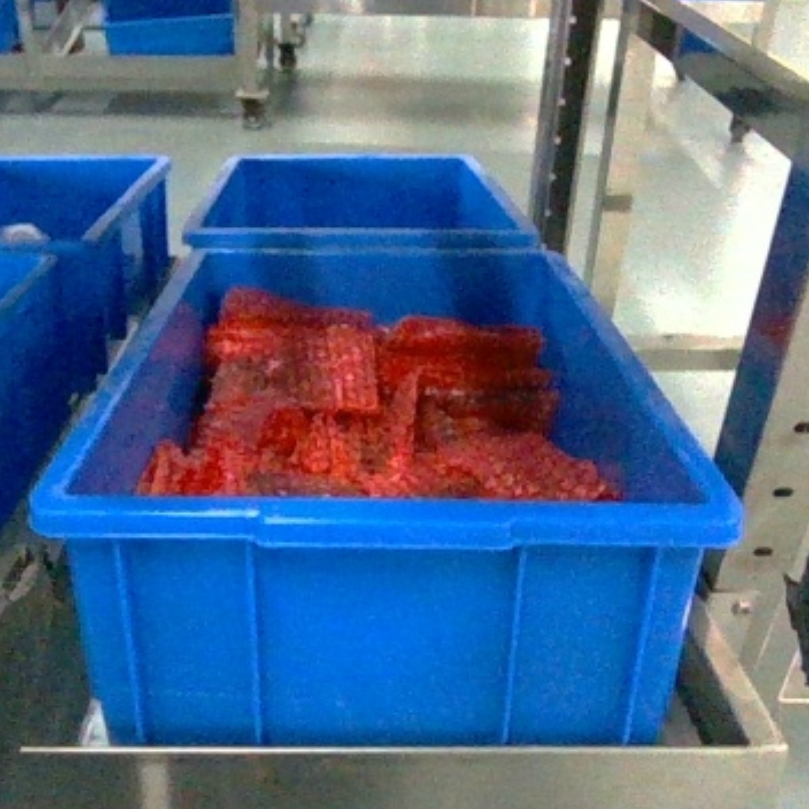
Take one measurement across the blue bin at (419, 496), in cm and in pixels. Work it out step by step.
Real size ≈ 34.5 cm
Opposite edges: (35, 496), (734, 496)
Apparent size = 734 - 35 = 699 px
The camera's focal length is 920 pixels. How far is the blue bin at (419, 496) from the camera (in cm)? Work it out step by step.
Distance from the camera = focal length × real size / apparent size = 920 × 34.5 / 699 = 45.4 cm
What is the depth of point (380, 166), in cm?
131.6
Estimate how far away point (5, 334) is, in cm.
74.3
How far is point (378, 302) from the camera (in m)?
0.89
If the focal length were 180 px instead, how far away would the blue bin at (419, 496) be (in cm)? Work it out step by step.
Distance from the camera = focal length × real size / apparent size = 180 × 34.5 / 699 = 8.9 cm
